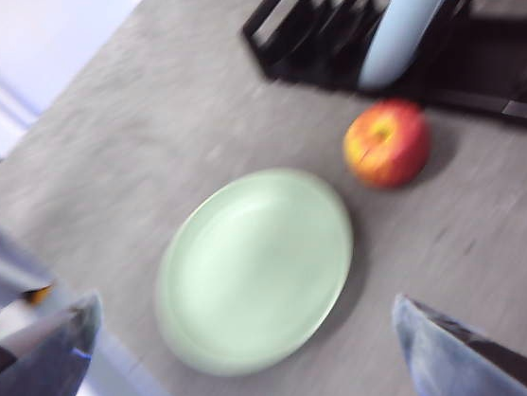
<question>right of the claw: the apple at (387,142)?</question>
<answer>Yes</answer>
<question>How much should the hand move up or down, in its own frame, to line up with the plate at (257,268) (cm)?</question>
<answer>Move 12.5 cm down.</answer>
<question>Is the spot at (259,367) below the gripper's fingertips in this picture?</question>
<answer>Yes.</answer>
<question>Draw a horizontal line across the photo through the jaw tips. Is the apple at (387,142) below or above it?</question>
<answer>The apple at (387,142) appears above the jaw tips in the photo.</answer>
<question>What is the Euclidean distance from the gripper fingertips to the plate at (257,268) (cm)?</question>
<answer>Close to 29.8 cm.</answer>
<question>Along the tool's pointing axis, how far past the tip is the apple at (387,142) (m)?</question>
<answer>0.249 m or so.</answer>
